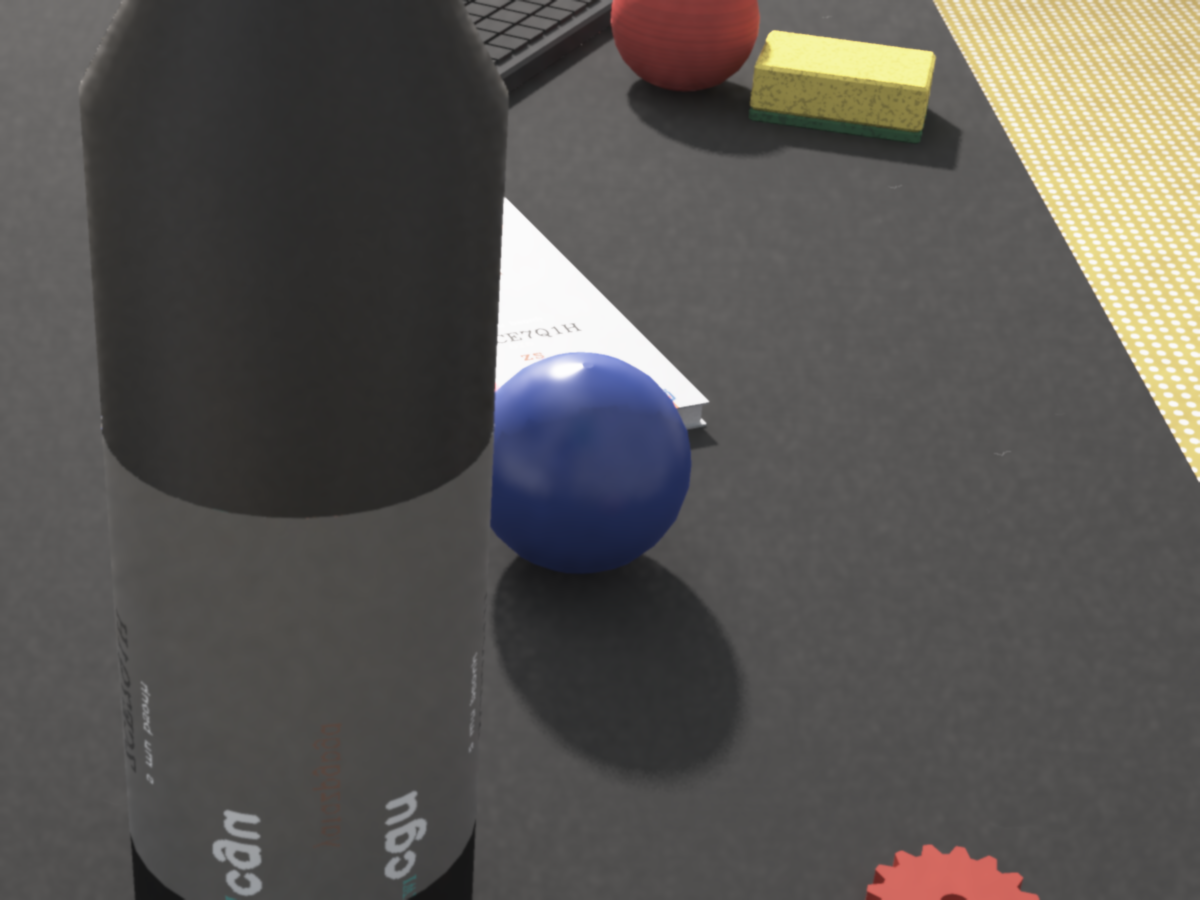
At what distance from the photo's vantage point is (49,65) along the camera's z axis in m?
1.058

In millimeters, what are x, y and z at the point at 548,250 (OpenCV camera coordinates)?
(-22, -87, 878)

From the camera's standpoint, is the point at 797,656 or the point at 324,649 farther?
the point at 797,656

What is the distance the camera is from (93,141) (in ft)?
1.307

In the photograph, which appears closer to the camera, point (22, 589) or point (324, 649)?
point (324, 649)

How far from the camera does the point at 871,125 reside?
104.4cm

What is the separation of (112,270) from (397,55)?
75 mm

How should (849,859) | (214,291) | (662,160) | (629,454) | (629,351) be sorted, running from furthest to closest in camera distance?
(662,160) > (629,351) > (629,454) > (849,859) > (214,291)

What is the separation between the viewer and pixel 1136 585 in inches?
27.57

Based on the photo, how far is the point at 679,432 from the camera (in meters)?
0.660

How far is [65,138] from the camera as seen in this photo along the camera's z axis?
976 mm

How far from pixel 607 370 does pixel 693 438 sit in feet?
0.392

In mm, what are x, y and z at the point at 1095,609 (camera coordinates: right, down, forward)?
(169, 54, 686)

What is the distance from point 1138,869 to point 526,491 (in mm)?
218

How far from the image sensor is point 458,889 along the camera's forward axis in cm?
50.8

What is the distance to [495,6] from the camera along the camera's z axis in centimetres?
113.6

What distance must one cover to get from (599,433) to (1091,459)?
23.3cm
